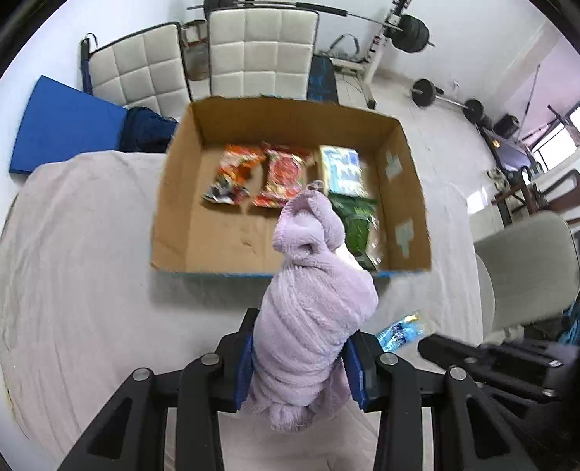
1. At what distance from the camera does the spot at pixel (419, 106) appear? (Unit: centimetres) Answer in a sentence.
The distance from the camera to the spot at pixel (419, 106) is 164.6 centimetres.
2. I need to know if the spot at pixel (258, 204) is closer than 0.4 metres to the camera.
Yes
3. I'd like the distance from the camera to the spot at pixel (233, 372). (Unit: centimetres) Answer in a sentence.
The spot at pixel (233, 372) appears at a camera distance of 6.7 centimetres.
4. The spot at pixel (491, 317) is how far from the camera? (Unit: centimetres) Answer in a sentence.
From the lens, the spot at pixel (491, 317) is about 63.1 centimetres away.
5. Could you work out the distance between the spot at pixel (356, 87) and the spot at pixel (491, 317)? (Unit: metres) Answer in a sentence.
The 3D distance between the spot at pixel (356, 87) and the spot at pixel (491, 317) comes to 1.809 metres.
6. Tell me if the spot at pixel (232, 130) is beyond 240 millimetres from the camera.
Yes
